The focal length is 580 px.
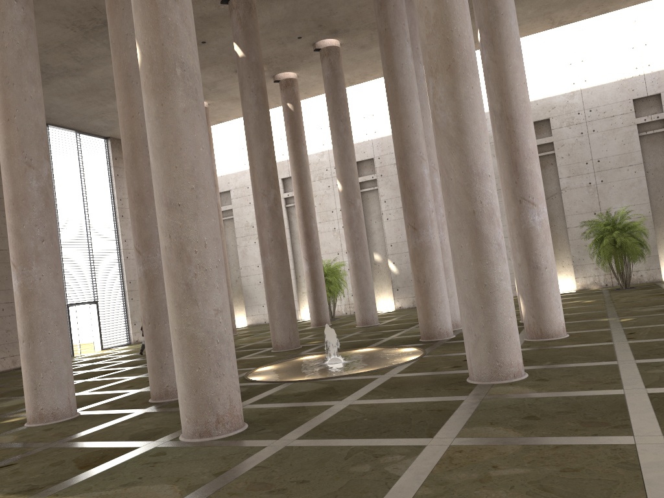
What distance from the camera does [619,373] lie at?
777cm

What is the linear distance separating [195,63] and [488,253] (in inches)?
191

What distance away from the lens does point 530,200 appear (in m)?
11.7

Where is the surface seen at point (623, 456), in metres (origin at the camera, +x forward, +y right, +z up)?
(4.72, 2.39, -1.71)

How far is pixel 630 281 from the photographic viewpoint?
75.8 ft

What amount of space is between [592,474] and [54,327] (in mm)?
8787

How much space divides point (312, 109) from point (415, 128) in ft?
51.2

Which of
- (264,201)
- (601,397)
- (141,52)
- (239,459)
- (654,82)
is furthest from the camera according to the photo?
(654,82)

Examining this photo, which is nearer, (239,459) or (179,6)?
(239,459)

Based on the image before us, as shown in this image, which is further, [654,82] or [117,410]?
[654,82]

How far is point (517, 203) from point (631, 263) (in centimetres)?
1406

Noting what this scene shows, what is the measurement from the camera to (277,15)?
61.0 feet

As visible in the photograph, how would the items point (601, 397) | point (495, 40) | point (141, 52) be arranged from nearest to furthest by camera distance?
point (601, 397) → point (141, 52) → point (495, 40)

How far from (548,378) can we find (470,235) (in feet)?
7.43

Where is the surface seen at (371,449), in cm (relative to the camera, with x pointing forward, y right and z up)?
(586, 41, -204)

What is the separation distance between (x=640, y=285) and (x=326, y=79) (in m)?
14.3

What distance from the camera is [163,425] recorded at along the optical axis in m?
8.40

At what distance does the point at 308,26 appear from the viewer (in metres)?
19.7

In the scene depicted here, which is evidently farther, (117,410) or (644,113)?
(644,113)

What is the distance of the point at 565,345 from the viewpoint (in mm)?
10573

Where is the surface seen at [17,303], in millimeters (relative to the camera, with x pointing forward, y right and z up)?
(9924, -5433, -934)

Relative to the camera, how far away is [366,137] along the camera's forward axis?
27.8 metres

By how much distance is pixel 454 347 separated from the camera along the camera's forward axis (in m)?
12.3
